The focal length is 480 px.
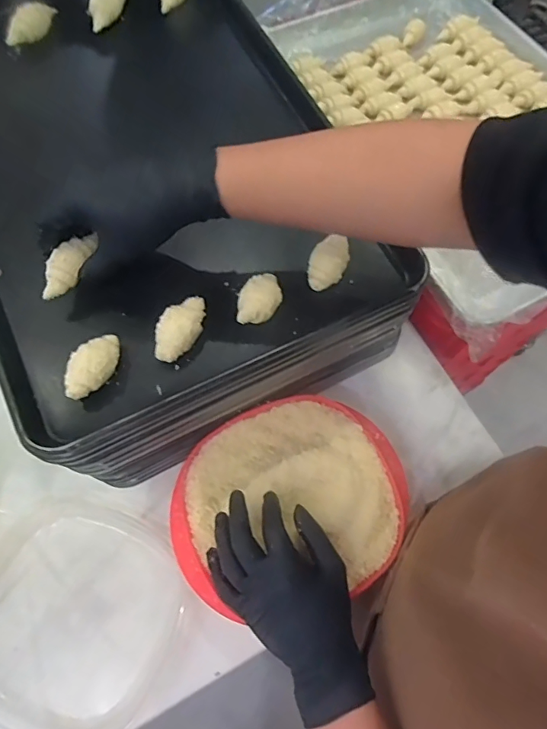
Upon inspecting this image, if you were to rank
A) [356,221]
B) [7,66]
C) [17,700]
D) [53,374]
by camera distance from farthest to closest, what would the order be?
[7,66] > [17,700] > [53,374] > [356,221]

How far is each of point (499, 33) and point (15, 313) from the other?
2.814 feet

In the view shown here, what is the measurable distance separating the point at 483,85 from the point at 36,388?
76.6 cm

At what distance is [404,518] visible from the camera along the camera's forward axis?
48.1cm

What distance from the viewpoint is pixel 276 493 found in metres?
0.48

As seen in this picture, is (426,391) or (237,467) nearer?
(237,467)

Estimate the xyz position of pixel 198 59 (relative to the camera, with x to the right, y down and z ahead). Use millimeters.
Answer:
(-95, -391, 611)

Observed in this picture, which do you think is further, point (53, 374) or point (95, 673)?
point (95, 673)

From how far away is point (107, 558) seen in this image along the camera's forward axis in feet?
1.78

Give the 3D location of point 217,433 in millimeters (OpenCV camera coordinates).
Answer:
(-60, 74, 514)

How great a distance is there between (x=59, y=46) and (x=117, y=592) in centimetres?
66.5

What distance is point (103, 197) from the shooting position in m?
0.38

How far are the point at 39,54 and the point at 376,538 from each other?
2.304ft

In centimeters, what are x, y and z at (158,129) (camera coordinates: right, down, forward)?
(-14.2, -29.3, 59.6)

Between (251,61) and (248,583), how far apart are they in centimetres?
59.4

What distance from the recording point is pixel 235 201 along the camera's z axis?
373 millimetres

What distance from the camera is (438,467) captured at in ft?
1.94

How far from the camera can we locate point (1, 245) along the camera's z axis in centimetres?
49.0

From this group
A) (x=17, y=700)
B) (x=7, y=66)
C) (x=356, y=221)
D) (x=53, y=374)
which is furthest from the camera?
(x=7, y=66)

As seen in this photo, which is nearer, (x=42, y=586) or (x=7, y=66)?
(x=42, y=586)

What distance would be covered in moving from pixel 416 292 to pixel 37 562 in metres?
0.50

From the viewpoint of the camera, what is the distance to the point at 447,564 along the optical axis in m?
0.34

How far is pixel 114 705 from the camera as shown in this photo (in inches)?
19.30
